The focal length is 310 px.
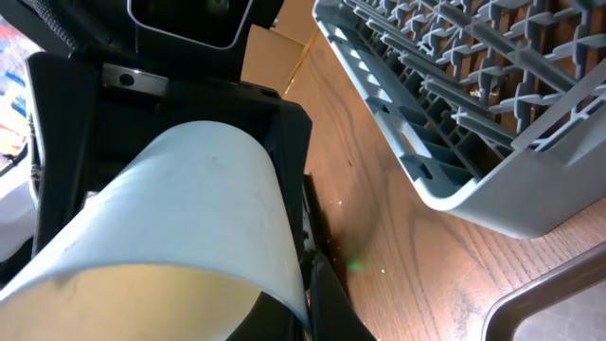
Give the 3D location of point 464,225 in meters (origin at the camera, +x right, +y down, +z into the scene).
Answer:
(0.162, 0.056, 0.301)

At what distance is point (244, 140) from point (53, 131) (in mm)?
63

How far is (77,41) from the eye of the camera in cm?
17.7

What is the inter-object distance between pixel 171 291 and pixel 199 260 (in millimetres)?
69

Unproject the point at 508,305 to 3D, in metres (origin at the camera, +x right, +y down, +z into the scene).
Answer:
(0.164, 0.107, 0.238)

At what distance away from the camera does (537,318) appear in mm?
229

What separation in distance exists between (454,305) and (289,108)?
10.23 inches

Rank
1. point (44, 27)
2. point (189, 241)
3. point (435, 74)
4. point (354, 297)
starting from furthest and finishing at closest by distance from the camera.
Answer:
point (354, 297), point (435, 74), point (44, 27), point (189, 241)

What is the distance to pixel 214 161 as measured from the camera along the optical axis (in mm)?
100

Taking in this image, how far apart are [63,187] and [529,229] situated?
28.7cm

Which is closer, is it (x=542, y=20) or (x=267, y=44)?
(x=542, y=20)

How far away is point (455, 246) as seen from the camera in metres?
0.304

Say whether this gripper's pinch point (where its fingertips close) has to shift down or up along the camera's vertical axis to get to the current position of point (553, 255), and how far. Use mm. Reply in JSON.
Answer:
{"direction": "down", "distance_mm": 31}

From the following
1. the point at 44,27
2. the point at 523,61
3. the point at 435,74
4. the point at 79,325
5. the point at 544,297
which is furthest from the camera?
the point at 435,74

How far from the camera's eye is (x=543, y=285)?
0.222 metres

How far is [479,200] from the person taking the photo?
0.202 m

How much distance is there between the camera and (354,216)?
1.510ft

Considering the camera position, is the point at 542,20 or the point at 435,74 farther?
the point at 435,74

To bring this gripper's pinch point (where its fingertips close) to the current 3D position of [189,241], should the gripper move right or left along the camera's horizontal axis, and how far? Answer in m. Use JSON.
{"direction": "left", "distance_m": 0.025}

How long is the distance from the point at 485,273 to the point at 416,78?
246 millimetres

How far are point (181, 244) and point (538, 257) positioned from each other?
0.280m

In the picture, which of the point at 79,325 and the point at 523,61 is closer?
the point at 79,325

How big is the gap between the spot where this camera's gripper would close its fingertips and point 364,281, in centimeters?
34.3

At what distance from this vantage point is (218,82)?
0.147 meters

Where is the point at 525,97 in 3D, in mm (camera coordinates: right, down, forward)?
(190, -61, 256)

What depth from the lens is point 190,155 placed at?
101mm

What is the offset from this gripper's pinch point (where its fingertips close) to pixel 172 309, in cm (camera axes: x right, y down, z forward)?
(-4.9, 1.9, 2.3)
